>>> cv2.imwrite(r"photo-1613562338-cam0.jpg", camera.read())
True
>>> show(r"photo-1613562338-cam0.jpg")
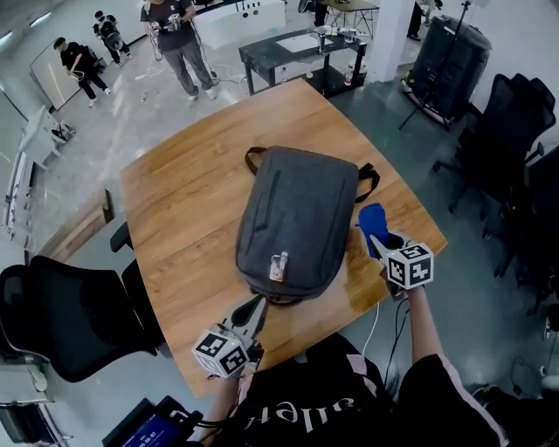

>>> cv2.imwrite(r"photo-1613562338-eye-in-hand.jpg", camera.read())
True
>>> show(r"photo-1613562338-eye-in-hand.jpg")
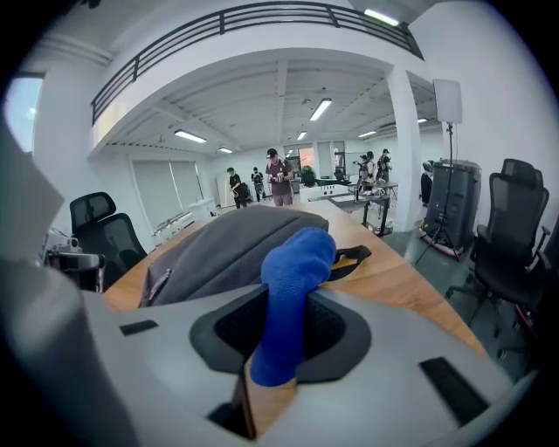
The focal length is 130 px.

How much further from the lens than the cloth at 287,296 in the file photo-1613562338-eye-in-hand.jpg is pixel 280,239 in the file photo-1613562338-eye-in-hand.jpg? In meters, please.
0.13

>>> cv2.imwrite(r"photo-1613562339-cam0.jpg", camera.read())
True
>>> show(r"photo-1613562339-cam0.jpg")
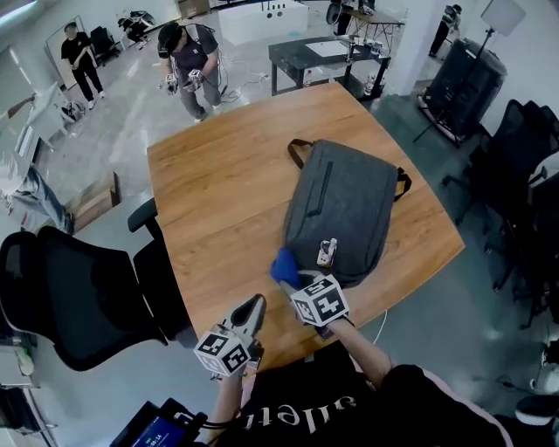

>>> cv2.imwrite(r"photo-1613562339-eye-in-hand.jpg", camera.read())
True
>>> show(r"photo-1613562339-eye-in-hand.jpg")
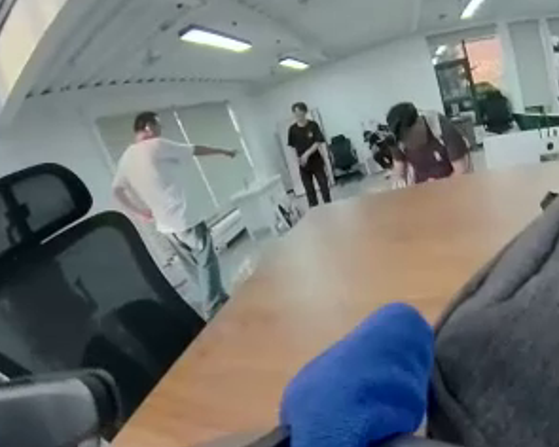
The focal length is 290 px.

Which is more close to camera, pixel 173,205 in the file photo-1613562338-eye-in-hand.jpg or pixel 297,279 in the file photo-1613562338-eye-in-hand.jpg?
pixel 297,279 in the file photo-1613562338-eye-in-hand.jpg

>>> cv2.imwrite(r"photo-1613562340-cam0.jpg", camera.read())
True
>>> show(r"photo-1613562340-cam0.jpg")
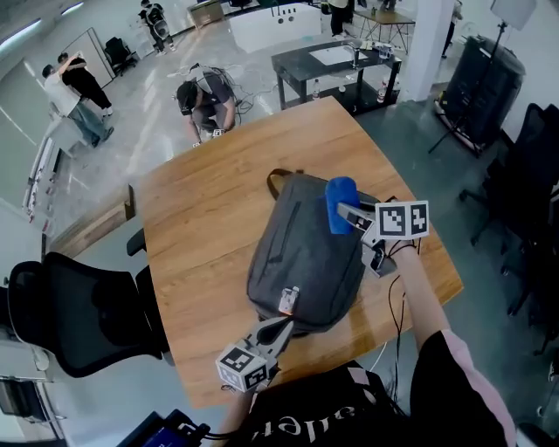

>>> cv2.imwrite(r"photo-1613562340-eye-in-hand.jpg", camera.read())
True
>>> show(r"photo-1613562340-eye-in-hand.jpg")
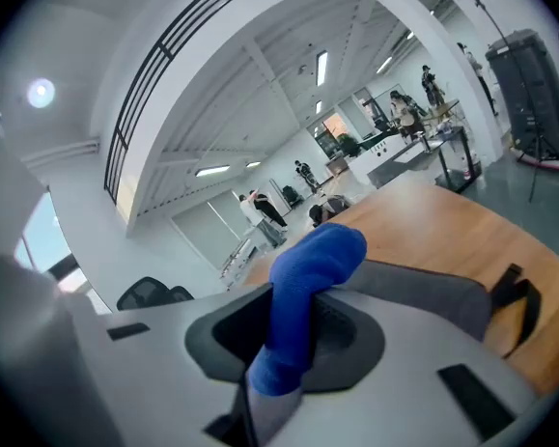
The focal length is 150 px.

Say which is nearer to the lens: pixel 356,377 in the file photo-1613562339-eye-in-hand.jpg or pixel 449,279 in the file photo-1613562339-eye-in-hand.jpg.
pixel 356,377 in the file photo-1613562339-eye-in-hand.jpg

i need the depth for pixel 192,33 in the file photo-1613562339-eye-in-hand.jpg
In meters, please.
2.65

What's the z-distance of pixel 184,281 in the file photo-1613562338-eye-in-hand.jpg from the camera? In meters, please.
0.16

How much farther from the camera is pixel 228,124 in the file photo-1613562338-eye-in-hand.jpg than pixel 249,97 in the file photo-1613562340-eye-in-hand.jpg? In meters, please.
1.03

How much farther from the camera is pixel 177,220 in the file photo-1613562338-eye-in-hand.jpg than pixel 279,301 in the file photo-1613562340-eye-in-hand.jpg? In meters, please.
3.58

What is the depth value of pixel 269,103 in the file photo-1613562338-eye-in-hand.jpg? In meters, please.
2.38

